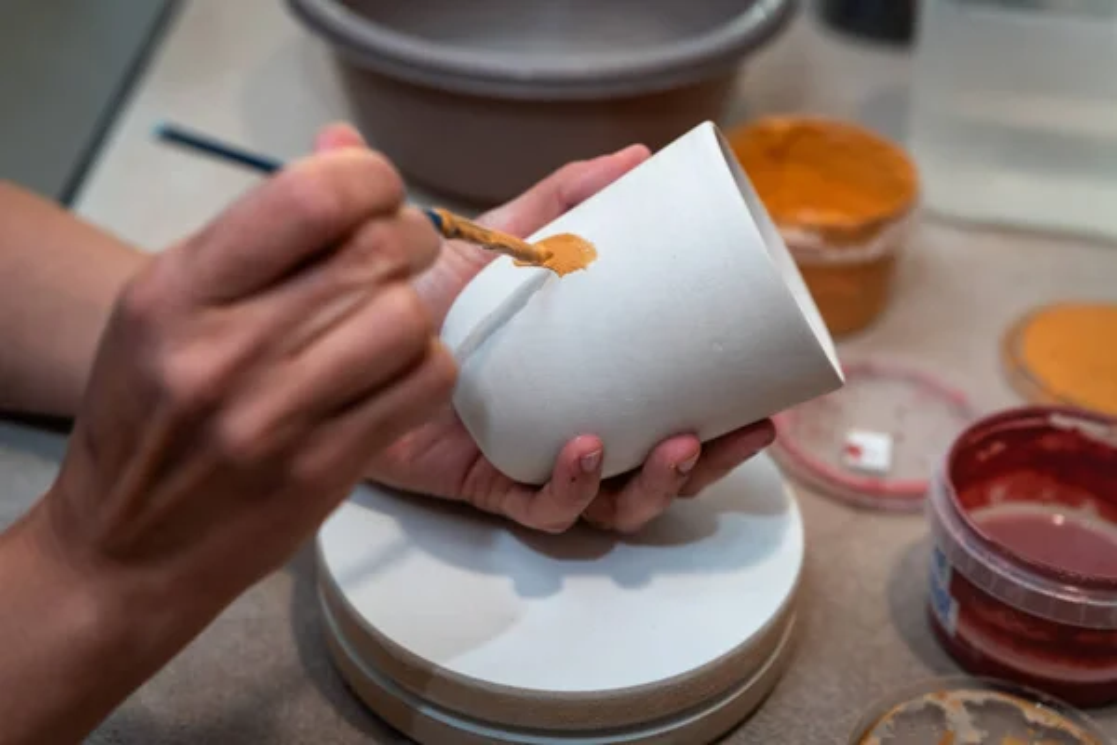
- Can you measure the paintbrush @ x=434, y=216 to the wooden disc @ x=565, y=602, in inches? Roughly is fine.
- Somewhere around 6in.
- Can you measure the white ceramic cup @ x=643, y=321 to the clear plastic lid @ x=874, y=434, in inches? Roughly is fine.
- Somewhere around 8in.
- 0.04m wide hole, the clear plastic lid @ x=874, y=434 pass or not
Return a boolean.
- False
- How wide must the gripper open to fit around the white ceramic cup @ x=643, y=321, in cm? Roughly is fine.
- About 8cm.
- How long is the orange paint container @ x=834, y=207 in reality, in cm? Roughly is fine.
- Somewhere around 9cm.
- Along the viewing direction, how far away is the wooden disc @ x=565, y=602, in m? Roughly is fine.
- Approximately 0.58m.
